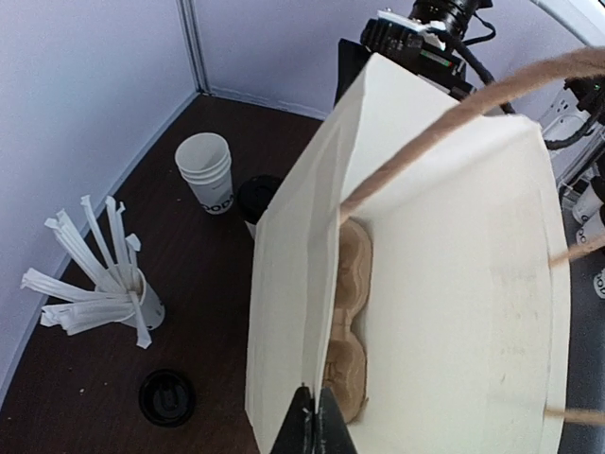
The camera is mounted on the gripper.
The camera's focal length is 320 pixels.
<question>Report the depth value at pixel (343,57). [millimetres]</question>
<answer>279 mm</answer>
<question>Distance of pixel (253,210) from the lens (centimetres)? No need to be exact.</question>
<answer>45 cm</answer>
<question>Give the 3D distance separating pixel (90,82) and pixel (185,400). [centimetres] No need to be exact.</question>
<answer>59 cm</answer>
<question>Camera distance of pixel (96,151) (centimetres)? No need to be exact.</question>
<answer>55 cm</answer>
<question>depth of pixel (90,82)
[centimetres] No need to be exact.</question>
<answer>46 cm</answer>
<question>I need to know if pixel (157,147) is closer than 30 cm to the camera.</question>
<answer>no</answer>
